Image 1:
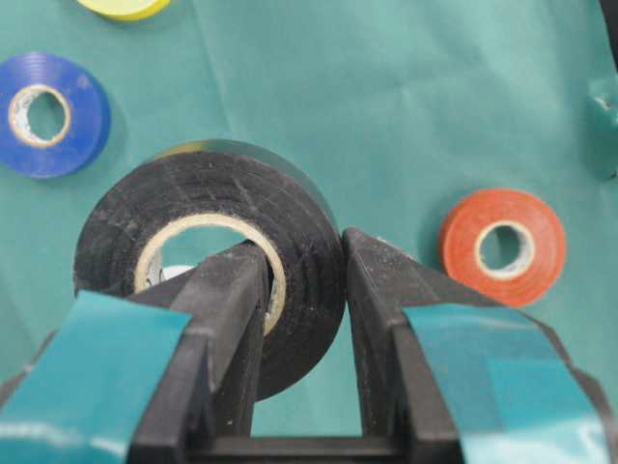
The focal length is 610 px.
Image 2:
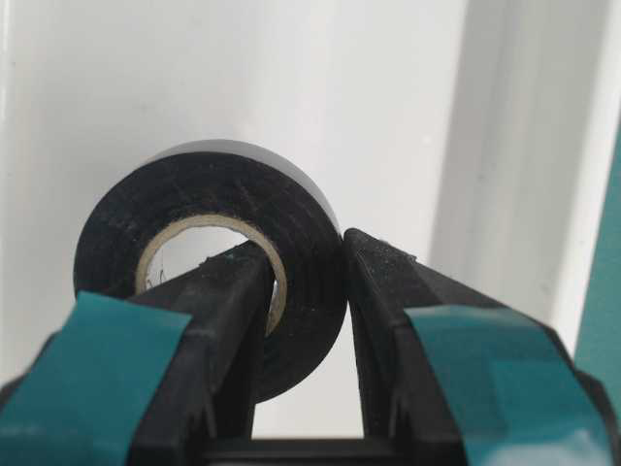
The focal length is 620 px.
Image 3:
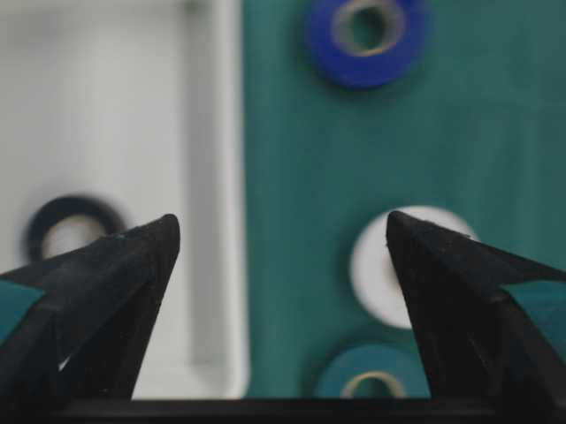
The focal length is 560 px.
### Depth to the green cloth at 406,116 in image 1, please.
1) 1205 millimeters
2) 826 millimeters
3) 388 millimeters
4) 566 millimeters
3

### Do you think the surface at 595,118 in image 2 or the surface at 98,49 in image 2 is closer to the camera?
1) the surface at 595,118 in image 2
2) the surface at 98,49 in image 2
1

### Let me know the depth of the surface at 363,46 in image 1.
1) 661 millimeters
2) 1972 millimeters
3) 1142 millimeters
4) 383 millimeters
4

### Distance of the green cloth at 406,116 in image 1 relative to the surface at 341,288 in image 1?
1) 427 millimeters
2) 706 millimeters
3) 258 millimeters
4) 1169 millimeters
3

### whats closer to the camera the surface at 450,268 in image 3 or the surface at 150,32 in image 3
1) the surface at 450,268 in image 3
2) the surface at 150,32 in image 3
1

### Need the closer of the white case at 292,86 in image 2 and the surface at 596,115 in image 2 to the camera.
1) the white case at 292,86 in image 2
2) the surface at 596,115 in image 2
2

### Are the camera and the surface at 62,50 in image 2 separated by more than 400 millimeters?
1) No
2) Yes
1

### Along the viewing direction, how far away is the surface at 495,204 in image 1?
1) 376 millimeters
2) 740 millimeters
1

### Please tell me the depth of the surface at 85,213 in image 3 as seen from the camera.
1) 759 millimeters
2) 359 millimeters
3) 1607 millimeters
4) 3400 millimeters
2

